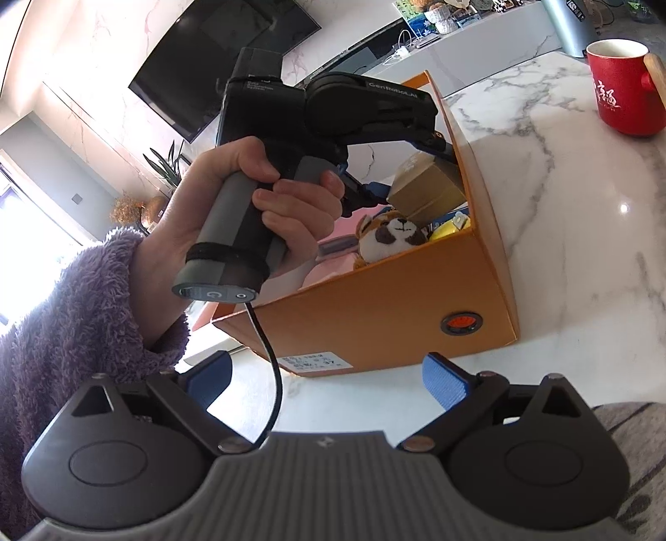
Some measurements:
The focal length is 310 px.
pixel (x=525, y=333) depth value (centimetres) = 19
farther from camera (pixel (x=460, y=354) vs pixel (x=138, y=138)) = pixel (x=138, y=138)
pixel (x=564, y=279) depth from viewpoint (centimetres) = 18
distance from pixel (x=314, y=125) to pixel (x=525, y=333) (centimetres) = 20
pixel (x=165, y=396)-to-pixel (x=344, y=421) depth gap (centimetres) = 17
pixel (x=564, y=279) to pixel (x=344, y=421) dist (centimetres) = 21
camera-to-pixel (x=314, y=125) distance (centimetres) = 18
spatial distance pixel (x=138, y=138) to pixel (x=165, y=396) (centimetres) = 264
